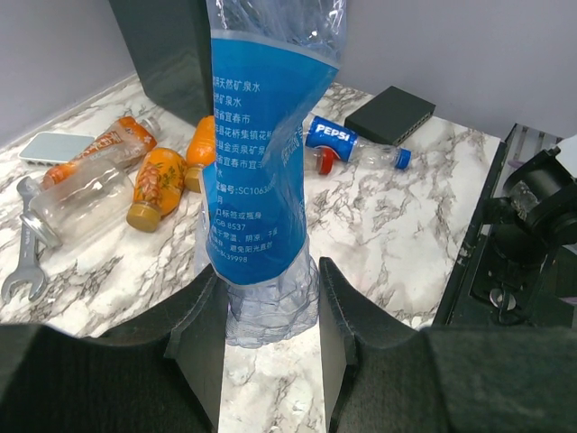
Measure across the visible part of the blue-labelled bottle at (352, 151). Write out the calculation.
True size: about 4.5 cm
Edges: (349, 161), (359, 135)
Size in the image = sqrt((359 - 349)^2 + (161 - 135)^2) = 28 px
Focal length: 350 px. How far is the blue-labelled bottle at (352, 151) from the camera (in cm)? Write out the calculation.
Depth = focal length * true size / size in the image = 350 * 4.5 / 28 = 56.2 cm
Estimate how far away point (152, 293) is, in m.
0.429
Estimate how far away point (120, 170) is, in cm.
47.8
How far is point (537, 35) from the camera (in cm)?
55.7
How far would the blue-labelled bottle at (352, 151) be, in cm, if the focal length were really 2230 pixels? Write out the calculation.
Depth = focal length * true size / size in the image = 2230 * 4.5 / 28 = 358.4 cm
